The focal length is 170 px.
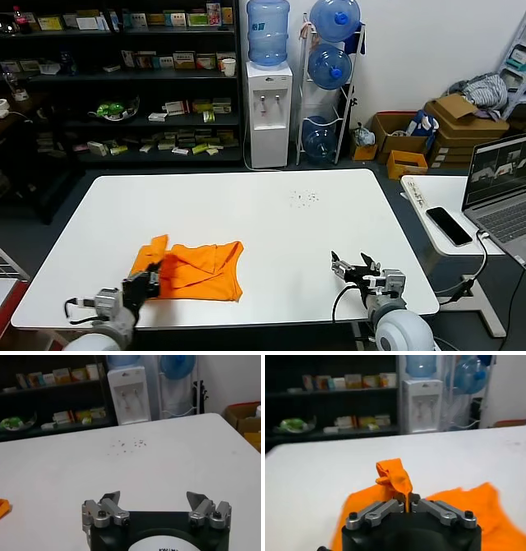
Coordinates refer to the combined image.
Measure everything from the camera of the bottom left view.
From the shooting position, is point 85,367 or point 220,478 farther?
point 85,367

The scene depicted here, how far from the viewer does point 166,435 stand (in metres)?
0.53

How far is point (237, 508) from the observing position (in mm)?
273

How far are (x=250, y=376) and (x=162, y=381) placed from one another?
2.897 ft

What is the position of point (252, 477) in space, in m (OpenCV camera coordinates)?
(0.241, 0.048, 0.321)

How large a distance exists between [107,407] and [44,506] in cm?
141.1

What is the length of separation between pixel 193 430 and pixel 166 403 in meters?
1.39

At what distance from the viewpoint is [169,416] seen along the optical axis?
5.502ft

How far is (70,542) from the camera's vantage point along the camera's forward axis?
28.9 cm

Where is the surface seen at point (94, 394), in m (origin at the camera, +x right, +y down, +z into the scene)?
(-0.353, -0.591, 1.788)

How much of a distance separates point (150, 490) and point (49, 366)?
181.2cm

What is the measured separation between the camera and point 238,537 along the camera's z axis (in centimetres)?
23.5

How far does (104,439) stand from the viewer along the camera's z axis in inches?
23.03

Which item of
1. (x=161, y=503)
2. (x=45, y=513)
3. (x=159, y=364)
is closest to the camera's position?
(x=161, y=503)

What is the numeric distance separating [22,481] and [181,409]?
1.70 meters

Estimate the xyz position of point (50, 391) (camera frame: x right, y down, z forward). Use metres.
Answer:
(-0.792, -0.615, 1.797)

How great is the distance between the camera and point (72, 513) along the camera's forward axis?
0.34 m

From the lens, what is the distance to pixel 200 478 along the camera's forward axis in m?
0.35

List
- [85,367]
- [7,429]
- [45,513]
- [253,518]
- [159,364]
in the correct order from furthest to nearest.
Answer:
[7,429] > [85,367] > [159,364] > [45,513] > [253,518]

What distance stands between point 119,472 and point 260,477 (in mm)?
297

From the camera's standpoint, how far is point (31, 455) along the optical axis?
0.59m

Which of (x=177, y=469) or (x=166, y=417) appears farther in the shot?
(x=166, y=417)

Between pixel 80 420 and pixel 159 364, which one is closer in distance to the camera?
pixel 159 364
